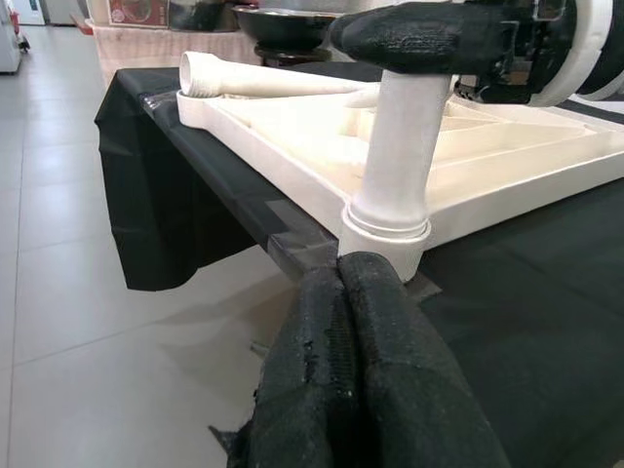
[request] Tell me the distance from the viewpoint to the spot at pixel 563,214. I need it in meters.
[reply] 0.364 meters
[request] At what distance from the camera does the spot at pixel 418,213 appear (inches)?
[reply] 9.3 inches
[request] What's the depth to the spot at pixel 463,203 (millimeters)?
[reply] 286 millimeters
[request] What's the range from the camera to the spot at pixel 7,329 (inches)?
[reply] 42.0 inches
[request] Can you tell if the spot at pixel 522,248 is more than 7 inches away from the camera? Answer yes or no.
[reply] yes
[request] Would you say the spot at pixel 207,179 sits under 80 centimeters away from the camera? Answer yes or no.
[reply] yes
